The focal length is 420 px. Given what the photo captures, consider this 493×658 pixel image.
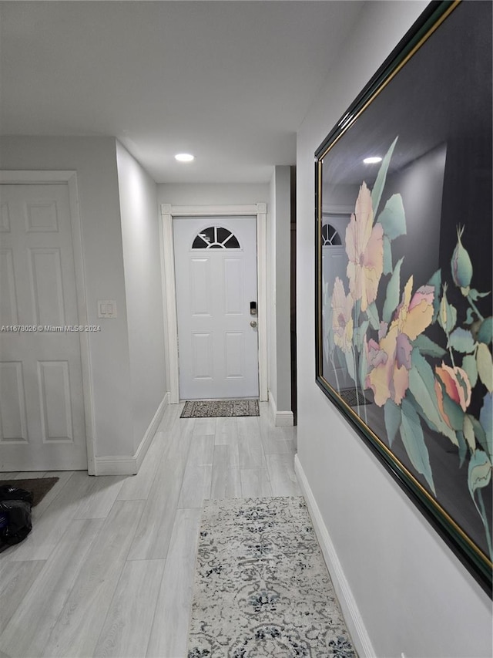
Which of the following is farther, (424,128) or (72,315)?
(72,315)

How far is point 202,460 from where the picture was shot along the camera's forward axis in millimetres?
3199

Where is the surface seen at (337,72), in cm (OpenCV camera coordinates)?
(38, -106, 175)

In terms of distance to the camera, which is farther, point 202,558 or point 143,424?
point 143,424

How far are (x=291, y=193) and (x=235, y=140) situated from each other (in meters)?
1.26

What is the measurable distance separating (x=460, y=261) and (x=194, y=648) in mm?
1660

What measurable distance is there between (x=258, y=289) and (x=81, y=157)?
2.16 meters

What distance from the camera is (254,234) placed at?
14.4 ft

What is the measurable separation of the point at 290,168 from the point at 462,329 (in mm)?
3052

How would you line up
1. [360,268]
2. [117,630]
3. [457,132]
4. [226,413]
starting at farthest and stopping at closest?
[226,413] > [117,630] > [360,268] > [457,132]

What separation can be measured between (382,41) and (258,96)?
3.26 feet

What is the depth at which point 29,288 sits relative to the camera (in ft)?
9.52

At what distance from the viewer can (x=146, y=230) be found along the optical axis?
3701 mm

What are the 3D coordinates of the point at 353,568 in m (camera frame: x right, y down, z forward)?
(0.41, 0.91, 1.61)

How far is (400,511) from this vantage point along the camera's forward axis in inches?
45.9

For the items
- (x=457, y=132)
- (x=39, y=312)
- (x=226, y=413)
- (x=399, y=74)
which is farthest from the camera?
(x=226, y=413)

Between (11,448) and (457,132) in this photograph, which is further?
(11,448)

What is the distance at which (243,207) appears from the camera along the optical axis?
14.0 feet

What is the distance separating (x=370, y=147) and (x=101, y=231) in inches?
80.6

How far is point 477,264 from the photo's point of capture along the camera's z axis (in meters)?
0.76

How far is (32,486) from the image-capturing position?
9.36ft

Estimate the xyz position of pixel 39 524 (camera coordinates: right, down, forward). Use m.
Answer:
(-1.19, 1.12, 2.43)

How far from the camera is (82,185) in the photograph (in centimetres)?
279
